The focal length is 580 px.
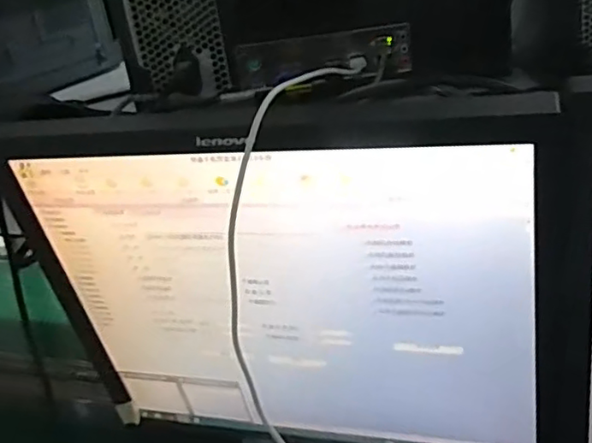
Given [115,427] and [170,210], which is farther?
[115,427]

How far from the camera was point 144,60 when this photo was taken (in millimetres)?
524

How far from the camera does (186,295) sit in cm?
44.4

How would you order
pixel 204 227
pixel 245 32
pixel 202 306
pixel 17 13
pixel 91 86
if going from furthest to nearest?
pixel 91 86 > pixel 17 13 > pixel 245 32 > pixel 202 306 > pixel 204 227

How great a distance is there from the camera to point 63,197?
41.7 cm

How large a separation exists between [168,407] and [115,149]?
261mm

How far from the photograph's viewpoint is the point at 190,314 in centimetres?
45.3

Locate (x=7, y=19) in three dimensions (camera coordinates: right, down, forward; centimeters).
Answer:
(-36.8, -26.1, 75.3)

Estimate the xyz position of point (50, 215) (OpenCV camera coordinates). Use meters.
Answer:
(-0.174, -0.006, 0.433)

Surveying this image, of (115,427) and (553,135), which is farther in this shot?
(115,427)

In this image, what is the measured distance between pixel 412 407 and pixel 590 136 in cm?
25.4

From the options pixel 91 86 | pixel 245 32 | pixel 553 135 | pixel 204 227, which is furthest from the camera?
pixel 91 86

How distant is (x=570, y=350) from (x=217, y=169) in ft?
0.811

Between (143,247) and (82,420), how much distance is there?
59.3 cm

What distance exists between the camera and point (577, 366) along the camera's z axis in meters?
0.368

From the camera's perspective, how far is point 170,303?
45.4 cm

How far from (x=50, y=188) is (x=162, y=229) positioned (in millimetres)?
84

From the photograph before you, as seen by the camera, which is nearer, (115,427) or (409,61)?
(409,61)

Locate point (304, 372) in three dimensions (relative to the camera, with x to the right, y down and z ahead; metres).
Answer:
(0.007, 0.112, 0.455)

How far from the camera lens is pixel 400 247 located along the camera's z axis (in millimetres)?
356

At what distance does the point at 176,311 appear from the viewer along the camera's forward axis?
1.502 ft

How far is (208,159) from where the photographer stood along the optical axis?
14.26 inches

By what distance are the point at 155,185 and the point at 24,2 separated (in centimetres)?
55.0
